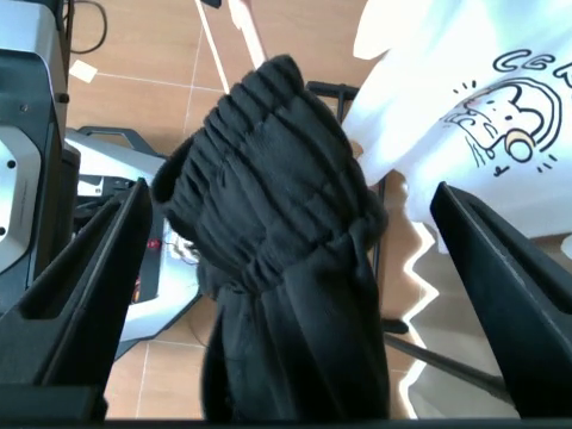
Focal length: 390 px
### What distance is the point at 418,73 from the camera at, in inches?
23.6 in

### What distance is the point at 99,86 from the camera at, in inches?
47.9 in

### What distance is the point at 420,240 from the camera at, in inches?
49.6 in

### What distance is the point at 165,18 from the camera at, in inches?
50.4 in

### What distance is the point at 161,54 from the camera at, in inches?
49.7 in

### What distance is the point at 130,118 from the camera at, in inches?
47.9 in

